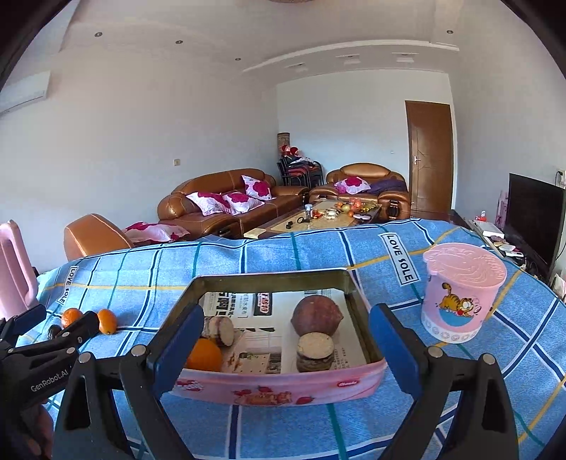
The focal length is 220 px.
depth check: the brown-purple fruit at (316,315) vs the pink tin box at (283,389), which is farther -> brown-purple fruit
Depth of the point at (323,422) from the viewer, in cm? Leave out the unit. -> 12.7
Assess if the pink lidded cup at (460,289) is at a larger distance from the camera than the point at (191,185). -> no
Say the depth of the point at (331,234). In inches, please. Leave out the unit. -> 13.6
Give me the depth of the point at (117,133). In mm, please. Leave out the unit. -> 1627
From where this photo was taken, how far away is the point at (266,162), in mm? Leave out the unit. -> 4034
